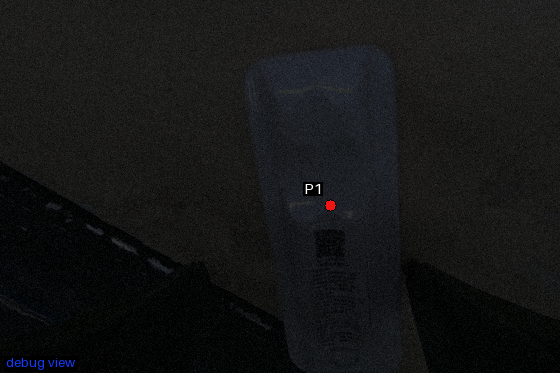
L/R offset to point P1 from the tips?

Right 0.8 cm

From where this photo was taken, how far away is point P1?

12.6 cm

